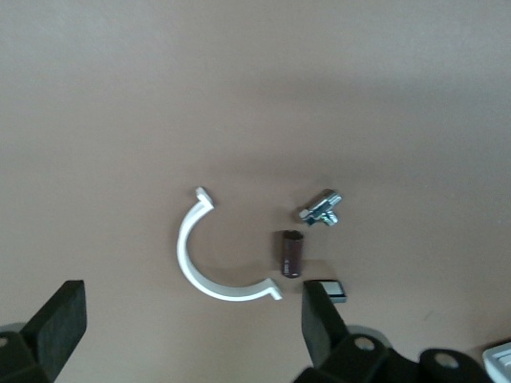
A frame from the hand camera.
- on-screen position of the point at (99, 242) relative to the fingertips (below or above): above
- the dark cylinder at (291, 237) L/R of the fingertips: right
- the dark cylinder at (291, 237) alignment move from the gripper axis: right 0.112 meters; down 0.070 meters
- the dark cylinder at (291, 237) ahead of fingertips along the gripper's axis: 0.337 meters
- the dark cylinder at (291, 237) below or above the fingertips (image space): above
